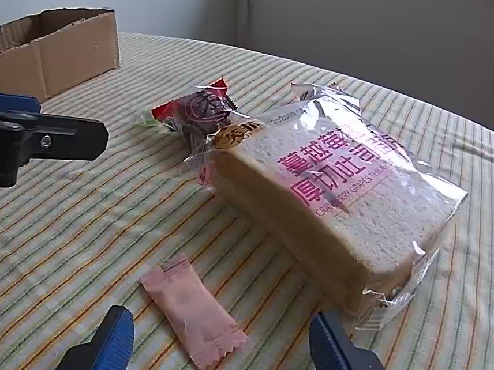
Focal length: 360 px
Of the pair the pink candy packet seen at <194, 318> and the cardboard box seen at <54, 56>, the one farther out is the cardboard box.
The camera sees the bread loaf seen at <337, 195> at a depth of 13.9 cm.
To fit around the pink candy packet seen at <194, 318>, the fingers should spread 2.0 cm.
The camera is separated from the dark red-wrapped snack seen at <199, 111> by 20.4 cm.
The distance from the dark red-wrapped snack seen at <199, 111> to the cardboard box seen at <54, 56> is 16.6 cm.
